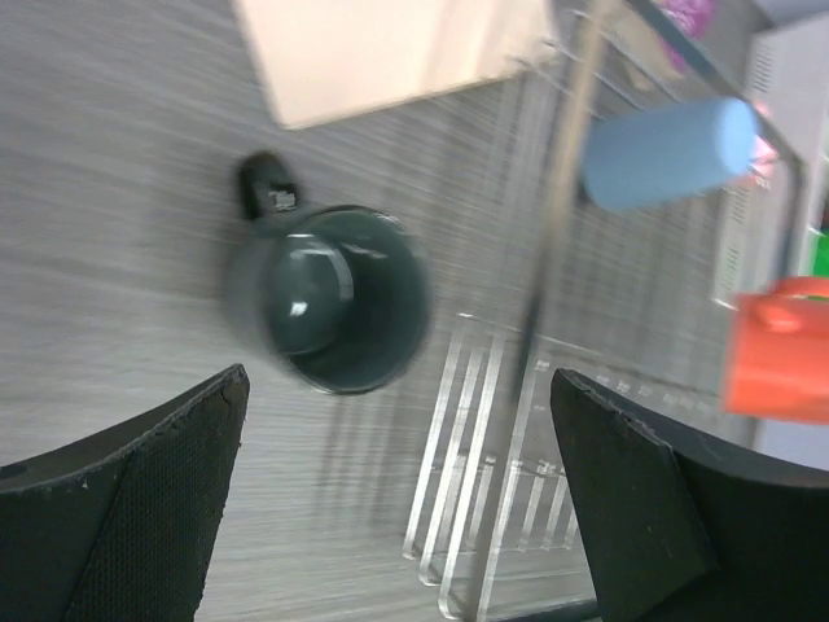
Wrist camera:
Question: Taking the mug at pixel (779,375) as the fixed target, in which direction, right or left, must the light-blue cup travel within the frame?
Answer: Right.

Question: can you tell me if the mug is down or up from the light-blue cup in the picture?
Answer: Down.

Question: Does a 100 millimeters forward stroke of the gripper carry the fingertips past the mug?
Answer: Yes.

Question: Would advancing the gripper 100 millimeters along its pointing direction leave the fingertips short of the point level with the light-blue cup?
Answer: Yes.

